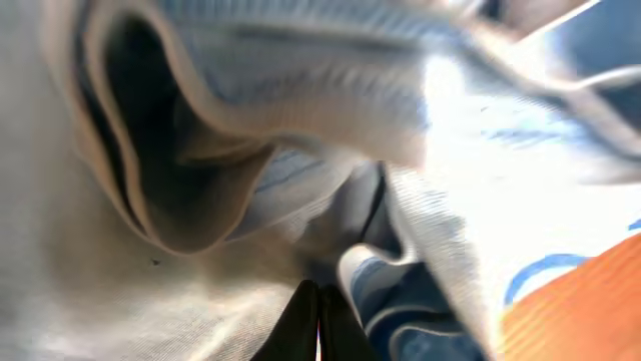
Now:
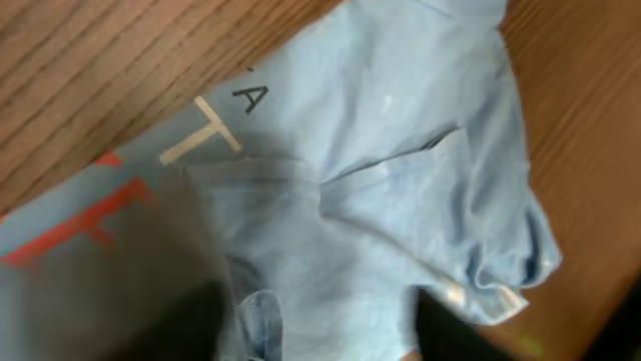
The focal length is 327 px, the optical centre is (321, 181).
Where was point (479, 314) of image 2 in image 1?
out of view
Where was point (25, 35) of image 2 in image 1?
out of view
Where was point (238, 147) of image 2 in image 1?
out of view
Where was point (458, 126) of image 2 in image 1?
out of view
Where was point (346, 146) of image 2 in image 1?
out of view
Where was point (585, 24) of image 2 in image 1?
out of view
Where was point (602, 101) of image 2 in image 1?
out of view
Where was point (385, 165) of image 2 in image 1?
out of view
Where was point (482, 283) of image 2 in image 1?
out of view
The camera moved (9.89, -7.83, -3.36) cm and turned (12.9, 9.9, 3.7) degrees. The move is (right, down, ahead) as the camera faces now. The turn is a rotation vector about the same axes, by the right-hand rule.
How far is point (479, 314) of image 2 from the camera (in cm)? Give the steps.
Match in image 1: out of view, so can't triangulate
Depth by eye ≈ 18.5 cm
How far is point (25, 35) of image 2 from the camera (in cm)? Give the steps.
Match in image 1: out of view, so can't triangulate
Depth by eye ≈ 12.3 cm
